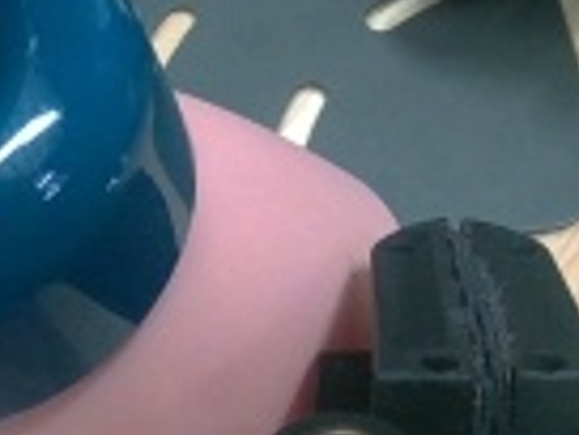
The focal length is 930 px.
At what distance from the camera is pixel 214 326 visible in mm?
94

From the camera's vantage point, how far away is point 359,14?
8.98 inches

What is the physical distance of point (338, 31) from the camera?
0.743 ft

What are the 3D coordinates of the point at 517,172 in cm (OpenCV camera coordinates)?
(5.0, -1.0, 20.1)

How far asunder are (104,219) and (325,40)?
0.528ft

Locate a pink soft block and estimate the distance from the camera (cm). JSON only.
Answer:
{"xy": [108, 403], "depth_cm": 9.0}

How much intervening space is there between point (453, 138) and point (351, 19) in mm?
42

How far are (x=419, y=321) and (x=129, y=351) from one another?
0.03 meters

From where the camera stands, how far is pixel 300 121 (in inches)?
8.49

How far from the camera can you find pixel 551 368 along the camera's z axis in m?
0.08

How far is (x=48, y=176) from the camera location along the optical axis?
0.07 meters

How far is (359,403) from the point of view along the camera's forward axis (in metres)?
0.09

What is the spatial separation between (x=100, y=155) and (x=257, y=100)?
0.15 metres

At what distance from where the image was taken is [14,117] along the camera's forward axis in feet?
0.22

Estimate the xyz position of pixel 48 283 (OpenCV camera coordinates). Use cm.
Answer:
(-1.8, 0.5, 7.1)
